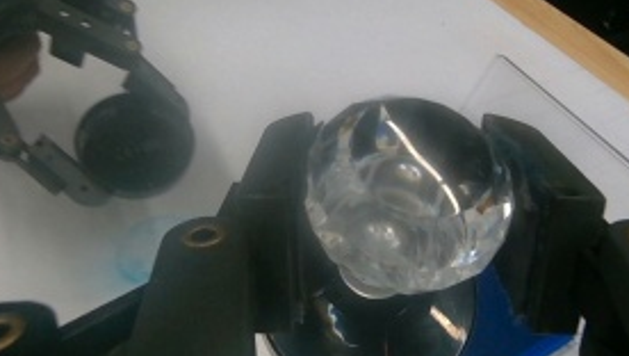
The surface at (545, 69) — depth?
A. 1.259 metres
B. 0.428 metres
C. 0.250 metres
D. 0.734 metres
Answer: B
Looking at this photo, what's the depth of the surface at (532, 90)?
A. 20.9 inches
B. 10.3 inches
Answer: B
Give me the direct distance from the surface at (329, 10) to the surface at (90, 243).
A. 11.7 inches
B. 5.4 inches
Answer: A
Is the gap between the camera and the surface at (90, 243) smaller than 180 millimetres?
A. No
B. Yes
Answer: A
